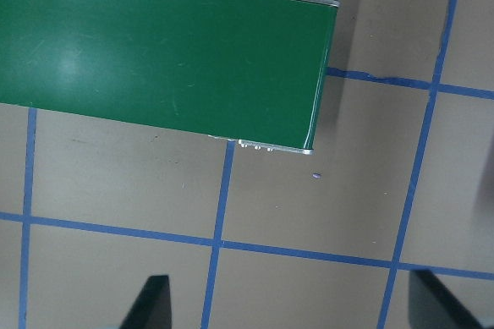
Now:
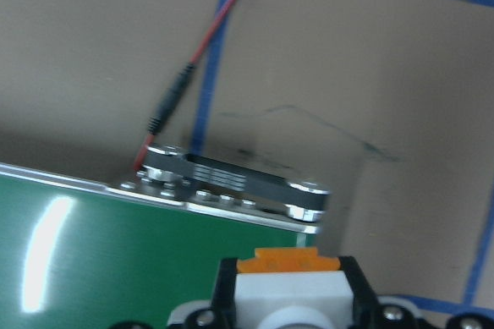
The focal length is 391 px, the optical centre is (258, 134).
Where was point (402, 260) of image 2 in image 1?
[391, 53]
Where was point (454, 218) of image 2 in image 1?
[424, 22]
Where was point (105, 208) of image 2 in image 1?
out of view
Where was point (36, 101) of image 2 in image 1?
out of view
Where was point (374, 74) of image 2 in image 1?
out of view
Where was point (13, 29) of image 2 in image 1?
out of view
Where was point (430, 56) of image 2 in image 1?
out of view
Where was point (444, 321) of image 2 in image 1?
[420, 95]
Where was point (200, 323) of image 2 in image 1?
on the gripper
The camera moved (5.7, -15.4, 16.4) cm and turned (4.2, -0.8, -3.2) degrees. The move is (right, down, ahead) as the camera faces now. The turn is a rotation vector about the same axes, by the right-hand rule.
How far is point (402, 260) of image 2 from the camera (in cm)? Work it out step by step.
Same point in image 1: (391, 53)
Lens distortion: small
Corrected for the turn = (391, 53) rotated by (-4.2, 0.8, 3.2) degrees = (399, 90)
Shift in y = 90 - 260 = -170 px
Pixels from centre = 90 - 134 = -44 px
Depth = (focal length * move down - pixels from centre * move ahead) / shift = (391 * (-15.4) - (-44) * 16.4) / (-170) = (-6021.4 - (-721.6)) / (-170) = -5299.8 / (-170) = 31.2 cm
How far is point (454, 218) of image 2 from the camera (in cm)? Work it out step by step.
Same point in image 1: (424, 22)
Lens distortion: small
Corrected for the turn = (424, 22) rotated by (-4.2, 0.8, 3.2) degrees = (433, 61)
Shift in y = 61 - 218 = -157 px
Pixels from centre = 61 - 134 = -73 px
Depth = (focal length * move down - pixels from centre * move ahead) / shift = (391 * (-15.4) - (-73) * 16.4) / (-157) = (-6021.4 - (-1197.2)) / (-157) = -4824.2 / (-157) = 30.7 cm
